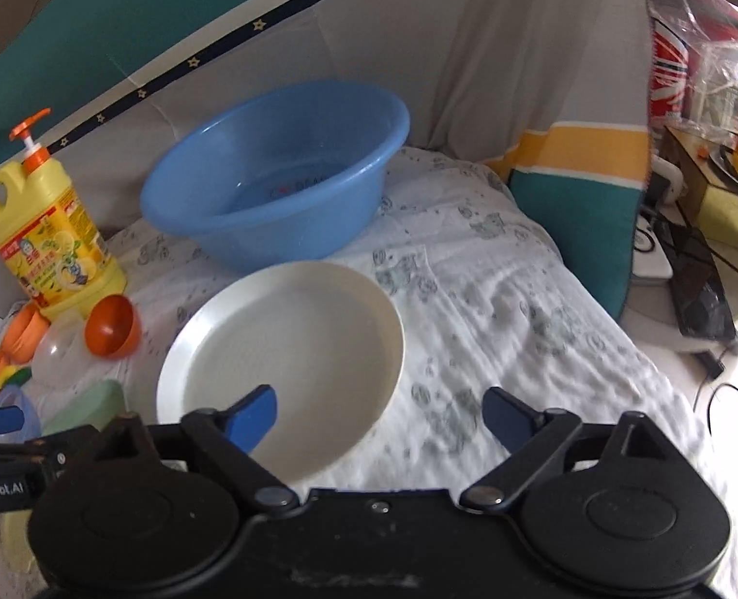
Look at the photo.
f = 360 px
<question>Is the basin seen at (278, 177) farther from the camera than the spot at pixel (595, 346)? Answer in JSON.</question>
<answer>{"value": true}</answer>
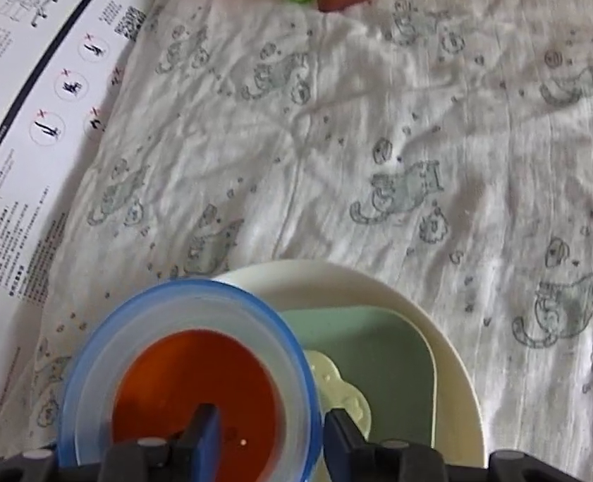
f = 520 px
<question>Is the white round plate seen at (454, 385) farther from the camera than the spot at pixel (588, 159)? Answer in JSON.</question>
<answer>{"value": false}</answer>
